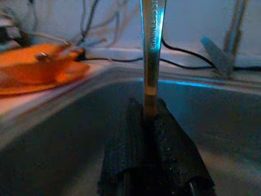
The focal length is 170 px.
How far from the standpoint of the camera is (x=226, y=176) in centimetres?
32.3

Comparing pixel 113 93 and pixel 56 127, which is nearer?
pixel 56 127

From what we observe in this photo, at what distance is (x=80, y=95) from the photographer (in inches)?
12.08

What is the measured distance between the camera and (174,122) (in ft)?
0.228

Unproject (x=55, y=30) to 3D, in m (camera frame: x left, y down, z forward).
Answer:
(0.247, -0.218, 0.542)

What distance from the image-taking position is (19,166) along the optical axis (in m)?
0.207

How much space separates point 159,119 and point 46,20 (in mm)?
619

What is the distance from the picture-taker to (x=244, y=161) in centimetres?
31.9

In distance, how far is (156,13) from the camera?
63mm

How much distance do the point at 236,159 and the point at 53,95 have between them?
378mm

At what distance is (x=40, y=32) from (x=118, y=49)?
320 millimetres

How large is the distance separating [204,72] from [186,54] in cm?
5.9

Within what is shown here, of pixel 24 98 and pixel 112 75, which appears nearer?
pixel 24 98

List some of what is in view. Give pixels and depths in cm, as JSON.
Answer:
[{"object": "stainless steel utensil", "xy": [151, 41], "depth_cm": 6.6}]

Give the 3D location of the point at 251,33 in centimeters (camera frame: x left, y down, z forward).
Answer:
(-23.3, -12.0, 31.2)

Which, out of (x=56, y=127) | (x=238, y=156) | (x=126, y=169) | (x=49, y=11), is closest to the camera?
(x=126, y=169)

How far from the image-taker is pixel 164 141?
0.202 feet

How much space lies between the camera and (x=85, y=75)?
37.8 centimetres
